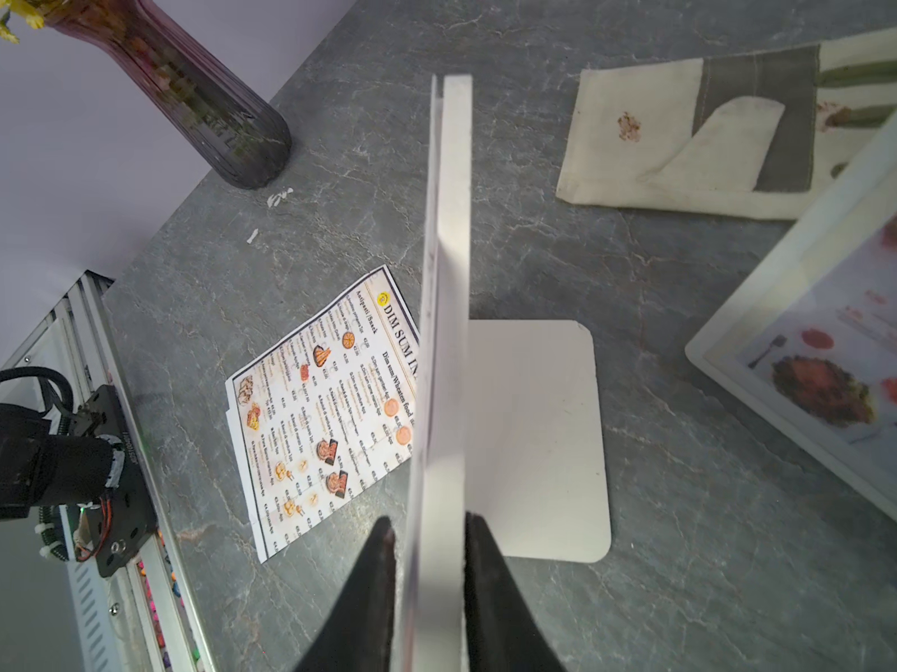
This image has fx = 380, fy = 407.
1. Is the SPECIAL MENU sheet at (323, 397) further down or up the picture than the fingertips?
up
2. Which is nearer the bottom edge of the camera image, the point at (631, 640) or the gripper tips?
the point at (631, 640)
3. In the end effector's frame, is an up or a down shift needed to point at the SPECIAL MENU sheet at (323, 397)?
down
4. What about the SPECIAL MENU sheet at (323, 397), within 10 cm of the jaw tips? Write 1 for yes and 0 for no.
0
